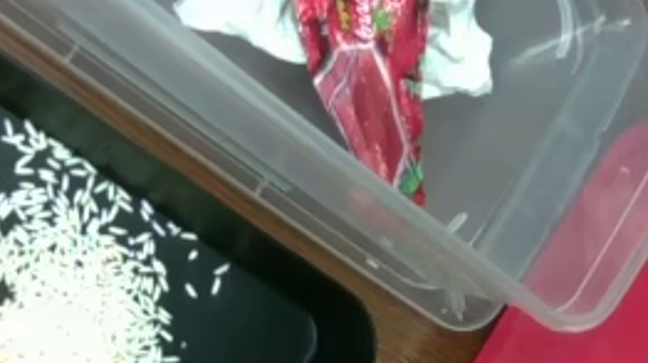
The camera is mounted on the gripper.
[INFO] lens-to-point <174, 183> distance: 11.7 in
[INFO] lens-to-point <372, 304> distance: 13.3 in
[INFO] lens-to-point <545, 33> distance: 14.8 in
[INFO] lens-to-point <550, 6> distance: 14.8 in
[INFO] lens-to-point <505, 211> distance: 14.1 in
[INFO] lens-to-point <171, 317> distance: 12.2 in
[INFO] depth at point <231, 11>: 12.1 in
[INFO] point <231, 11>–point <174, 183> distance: 2.6 in
